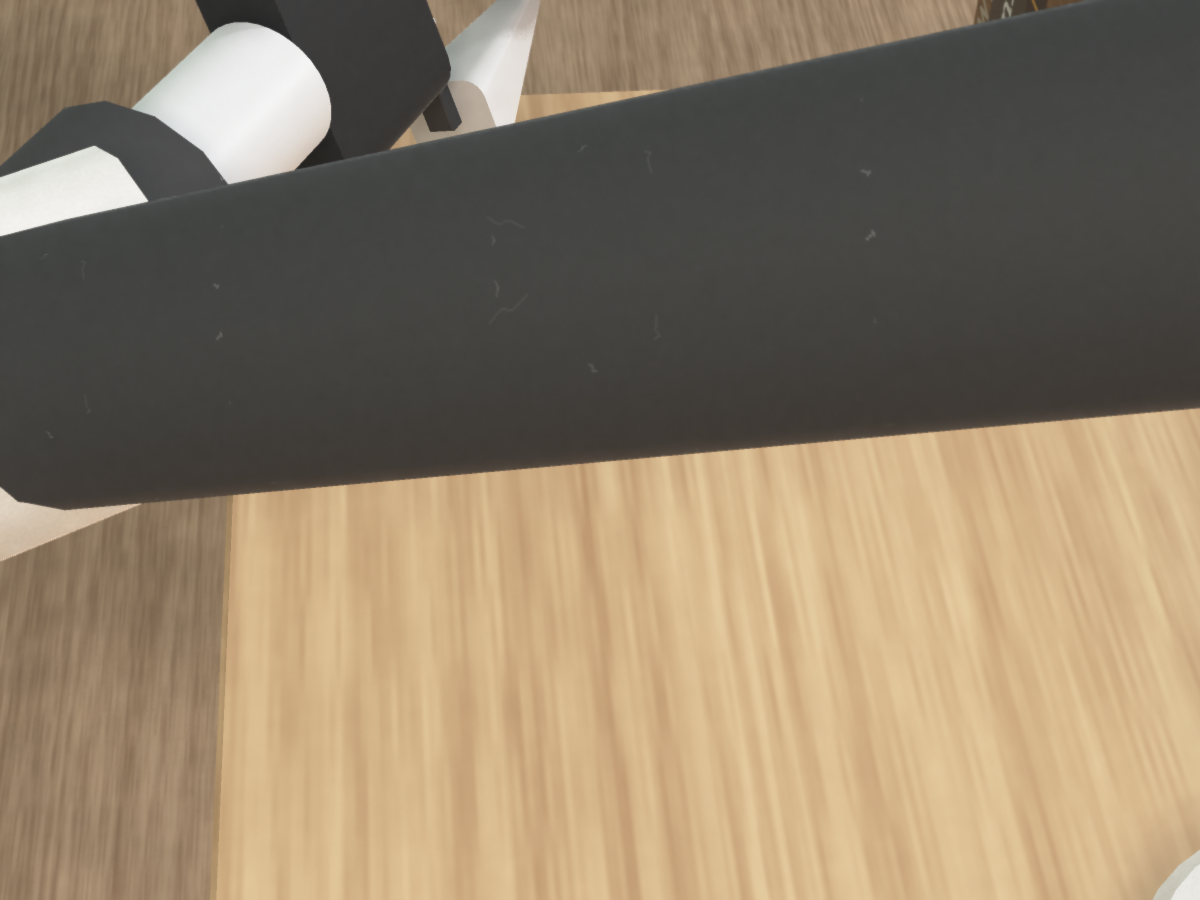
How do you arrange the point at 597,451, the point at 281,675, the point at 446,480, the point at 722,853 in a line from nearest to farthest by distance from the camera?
the point at 597,451, the point at 722,853, the point at 281,675, the point at 446,480

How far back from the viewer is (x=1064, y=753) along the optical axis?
581 millimetres

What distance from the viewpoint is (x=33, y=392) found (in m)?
0.42

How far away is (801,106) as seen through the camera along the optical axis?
0.32 meters

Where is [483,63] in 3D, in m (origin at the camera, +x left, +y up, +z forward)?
(0.036, 0.118, 0.632)

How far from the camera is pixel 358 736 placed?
58.0cm

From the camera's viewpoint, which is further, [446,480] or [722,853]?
[446,480]

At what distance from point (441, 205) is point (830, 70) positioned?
0.07 metres

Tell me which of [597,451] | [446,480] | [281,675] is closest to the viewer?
[597,451]

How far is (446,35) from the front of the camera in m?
1.96

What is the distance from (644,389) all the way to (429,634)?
0.916 feet

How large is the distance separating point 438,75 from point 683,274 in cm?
30.1

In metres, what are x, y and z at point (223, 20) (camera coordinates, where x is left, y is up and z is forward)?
(0.101, 0.115, 0.556)

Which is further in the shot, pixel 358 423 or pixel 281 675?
pixel 281 675

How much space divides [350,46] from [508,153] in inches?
9.02

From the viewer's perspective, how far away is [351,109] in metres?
0.57

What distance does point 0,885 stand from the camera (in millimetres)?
1325

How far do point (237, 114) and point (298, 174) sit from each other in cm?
14.0

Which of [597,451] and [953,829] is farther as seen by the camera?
[953,829]

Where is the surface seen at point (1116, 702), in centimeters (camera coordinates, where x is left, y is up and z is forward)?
(-14.8, -7.2, 59.4)

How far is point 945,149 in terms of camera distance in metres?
0.30

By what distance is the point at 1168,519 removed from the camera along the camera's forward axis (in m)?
0.64

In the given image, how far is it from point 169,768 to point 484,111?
0.86 metres
